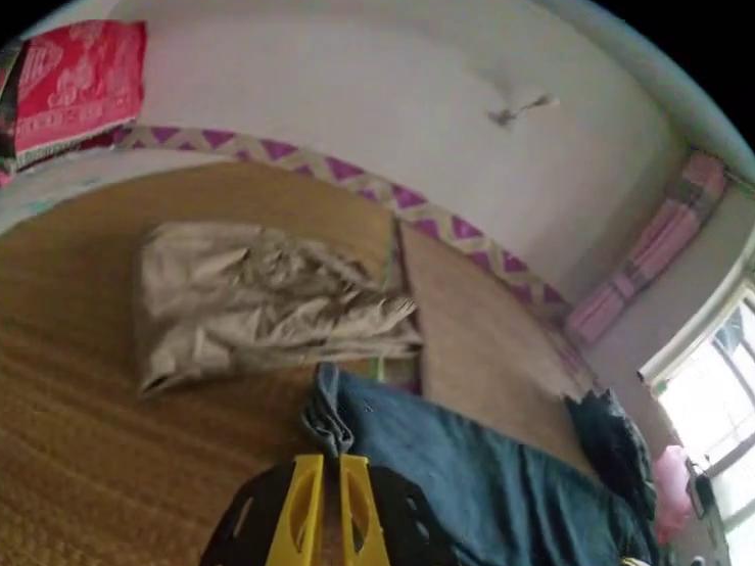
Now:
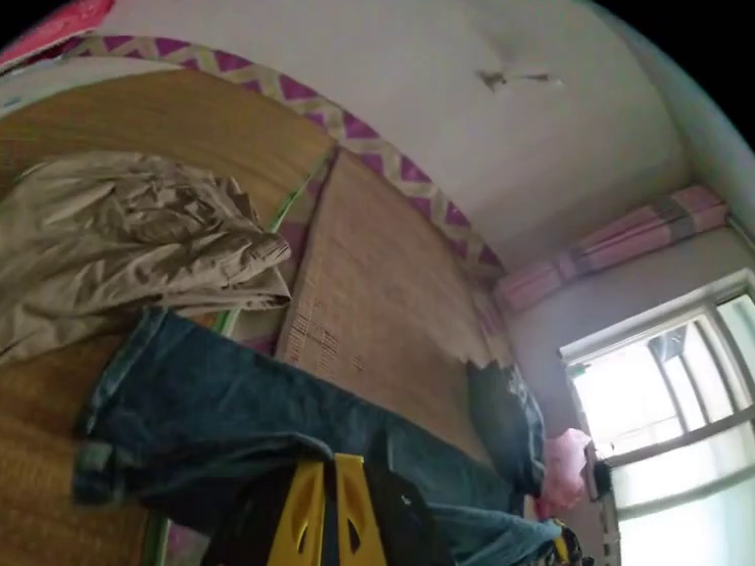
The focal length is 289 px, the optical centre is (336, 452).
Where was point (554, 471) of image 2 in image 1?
[662, 494]
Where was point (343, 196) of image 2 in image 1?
[421, 261]
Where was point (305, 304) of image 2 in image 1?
[431, 353]
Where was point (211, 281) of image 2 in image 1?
[364, 329]
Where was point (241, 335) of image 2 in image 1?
[390, 379]
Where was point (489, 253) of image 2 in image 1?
[551, 292]
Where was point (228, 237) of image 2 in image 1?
[364, 295]
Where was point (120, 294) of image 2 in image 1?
[295, 334]
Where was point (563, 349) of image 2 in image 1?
[643, 370]
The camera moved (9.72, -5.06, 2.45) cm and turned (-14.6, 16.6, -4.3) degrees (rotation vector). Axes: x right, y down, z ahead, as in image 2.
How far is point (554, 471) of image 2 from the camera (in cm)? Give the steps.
Match in image 1: (662, 494)
Lens distortion: too large to triangulate
Estimated depth ≈ 95.4 cm
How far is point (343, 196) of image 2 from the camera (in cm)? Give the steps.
Match in image 1: (421, 261)
Lens distortion: too large to triangulate
Estimated depth ≈ 67.7 cm
